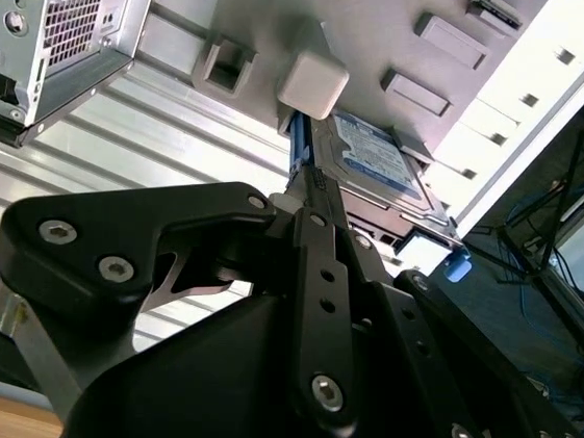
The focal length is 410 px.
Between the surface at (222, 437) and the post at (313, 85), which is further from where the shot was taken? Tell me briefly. Looks like the post at (313, 85).
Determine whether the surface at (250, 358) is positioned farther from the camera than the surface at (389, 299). no
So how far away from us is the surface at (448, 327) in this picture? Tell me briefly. That's 10.8 cm.
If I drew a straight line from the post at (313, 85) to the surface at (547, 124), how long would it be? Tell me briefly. Around 27.0 cm.
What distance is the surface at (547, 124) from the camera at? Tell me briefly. Estimated at 36.5 cm.
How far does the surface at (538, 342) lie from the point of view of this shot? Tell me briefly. 172.1 cm.
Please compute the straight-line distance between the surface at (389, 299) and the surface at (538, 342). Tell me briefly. About 197.1 cm apart.
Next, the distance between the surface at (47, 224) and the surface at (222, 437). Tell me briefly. My estimate is 5.1 cm.
